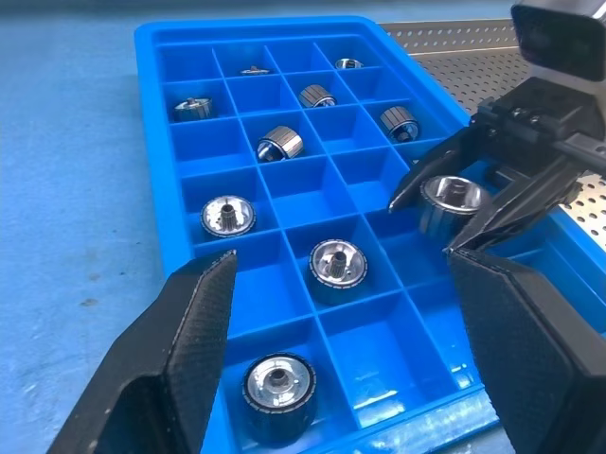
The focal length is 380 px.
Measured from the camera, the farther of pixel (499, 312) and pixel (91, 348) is pixel (91, 348).
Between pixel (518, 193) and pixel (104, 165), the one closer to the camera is pixel (518, 193).
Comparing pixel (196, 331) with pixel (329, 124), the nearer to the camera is pixel (196, 331).
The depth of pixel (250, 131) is 296 millimeters.
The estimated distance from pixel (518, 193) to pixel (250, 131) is 196 millimeters.
